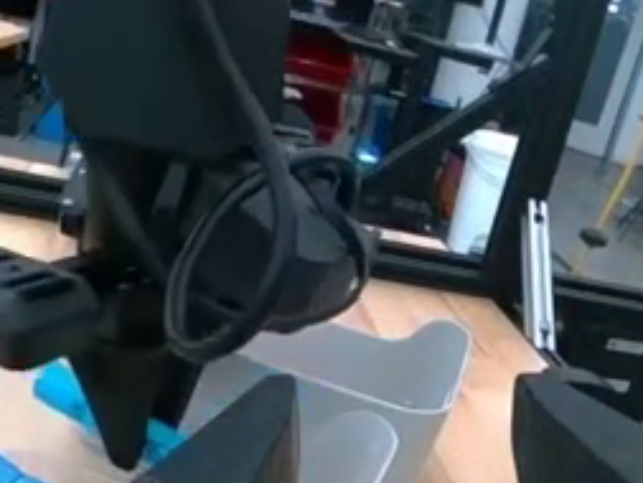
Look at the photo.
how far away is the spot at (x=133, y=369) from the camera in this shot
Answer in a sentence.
The camera's distance to the spot at (x=133, y=369) comes out to 31.9cm.
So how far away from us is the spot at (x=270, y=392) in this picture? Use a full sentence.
Relative to the camera, the spot at (x=270, y=392) sits at a depth of 9.8cm.
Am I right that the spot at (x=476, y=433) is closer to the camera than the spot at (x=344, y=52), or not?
Yes
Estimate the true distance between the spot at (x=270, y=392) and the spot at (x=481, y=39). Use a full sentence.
In the real scene, the spot at (x=270, y=392) and the spot at (x=481, y=39) are separated by 391.6cm, point to point.
